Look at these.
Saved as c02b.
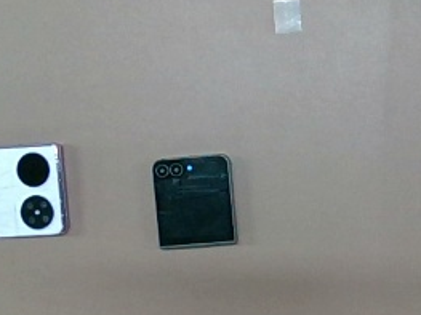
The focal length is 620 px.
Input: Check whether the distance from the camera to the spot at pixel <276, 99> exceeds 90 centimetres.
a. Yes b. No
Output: b
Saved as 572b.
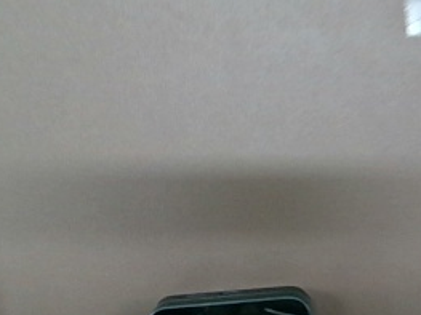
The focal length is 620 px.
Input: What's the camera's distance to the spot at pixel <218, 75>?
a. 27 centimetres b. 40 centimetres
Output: a
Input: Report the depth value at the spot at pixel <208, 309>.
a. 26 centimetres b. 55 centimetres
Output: a
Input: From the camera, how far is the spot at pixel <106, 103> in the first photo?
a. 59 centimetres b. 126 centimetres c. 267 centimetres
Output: a
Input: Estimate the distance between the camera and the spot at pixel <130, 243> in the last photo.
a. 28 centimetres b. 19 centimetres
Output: a
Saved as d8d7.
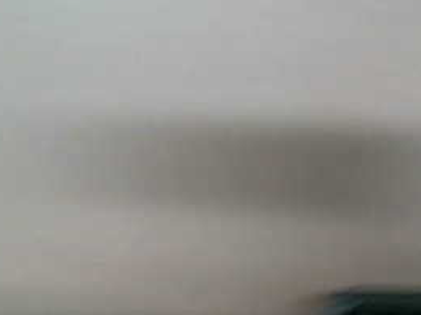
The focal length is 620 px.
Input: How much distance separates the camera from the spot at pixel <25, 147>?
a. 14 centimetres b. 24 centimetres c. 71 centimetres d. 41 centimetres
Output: b
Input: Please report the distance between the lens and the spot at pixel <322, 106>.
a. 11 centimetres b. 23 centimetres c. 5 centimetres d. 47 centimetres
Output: b
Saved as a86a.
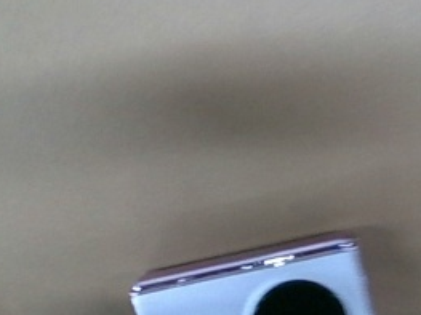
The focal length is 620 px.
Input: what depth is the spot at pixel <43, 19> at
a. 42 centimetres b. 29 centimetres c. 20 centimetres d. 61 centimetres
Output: c
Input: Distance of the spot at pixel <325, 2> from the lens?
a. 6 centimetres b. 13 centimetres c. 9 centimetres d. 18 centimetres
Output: d
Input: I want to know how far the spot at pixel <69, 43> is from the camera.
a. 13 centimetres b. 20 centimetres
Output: b
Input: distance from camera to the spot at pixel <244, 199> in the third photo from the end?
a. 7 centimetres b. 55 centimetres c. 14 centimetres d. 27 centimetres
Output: d
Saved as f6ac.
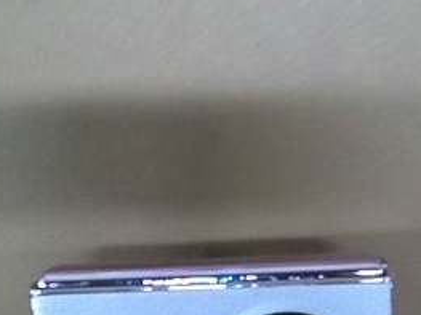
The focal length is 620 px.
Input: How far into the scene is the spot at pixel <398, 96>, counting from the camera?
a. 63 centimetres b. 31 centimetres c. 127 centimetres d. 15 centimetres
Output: d
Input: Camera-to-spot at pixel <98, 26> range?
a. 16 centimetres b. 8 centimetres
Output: a
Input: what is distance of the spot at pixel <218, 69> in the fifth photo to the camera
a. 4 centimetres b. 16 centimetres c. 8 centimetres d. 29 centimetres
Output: b
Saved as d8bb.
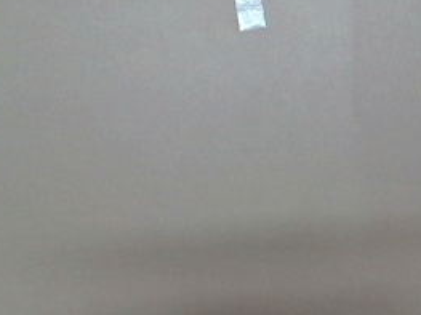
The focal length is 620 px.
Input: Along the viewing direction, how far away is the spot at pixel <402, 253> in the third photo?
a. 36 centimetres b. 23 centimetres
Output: b
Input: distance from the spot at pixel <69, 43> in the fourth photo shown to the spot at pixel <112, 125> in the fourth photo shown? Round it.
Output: 3 centimetres.
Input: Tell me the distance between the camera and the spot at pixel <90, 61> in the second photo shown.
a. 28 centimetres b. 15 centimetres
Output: a
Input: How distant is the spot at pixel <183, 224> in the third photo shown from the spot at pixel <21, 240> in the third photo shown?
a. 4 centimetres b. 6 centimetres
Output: b
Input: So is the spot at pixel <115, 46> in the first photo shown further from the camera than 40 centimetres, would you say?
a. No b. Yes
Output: b
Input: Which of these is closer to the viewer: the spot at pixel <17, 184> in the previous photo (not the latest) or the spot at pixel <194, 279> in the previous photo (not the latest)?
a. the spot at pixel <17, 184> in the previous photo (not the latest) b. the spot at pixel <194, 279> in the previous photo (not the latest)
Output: b
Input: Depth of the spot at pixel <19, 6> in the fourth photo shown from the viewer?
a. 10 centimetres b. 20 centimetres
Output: b
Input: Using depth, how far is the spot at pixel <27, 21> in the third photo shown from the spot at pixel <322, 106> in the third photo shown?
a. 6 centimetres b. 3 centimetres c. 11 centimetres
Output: c
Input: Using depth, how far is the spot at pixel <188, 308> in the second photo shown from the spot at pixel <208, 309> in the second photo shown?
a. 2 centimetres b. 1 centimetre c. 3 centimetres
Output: b
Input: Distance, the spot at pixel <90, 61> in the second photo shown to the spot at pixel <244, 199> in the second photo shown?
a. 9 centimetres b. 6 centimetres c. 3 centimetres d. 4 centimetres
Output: a
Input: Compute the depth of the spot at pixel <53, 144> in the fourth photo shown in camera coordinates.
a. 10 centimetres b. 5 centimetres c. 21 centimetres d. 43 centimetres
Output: c
